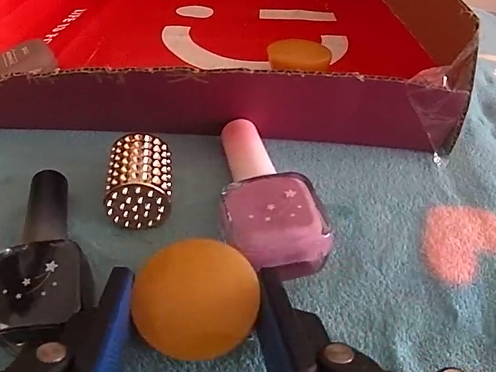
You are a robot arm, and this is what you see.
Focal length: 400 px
Printed on a clear overhead transparency and flipped over, which side of the studded cylinder at column 139, row 192 would the lilac bottle at column 272, row 215 show up on, right or left?
Answer: Left
To line the lilac bottle at column 272, row 215 up horizontally with the orange ball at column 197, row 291 in the image, which way should it slide, left or right?
Answer: Left
Suppose the image is cut down the middle and the two halves trade places. Would the studded cylinder at column 139, row 192 then sit in the right-hand half?
Answer: Yes
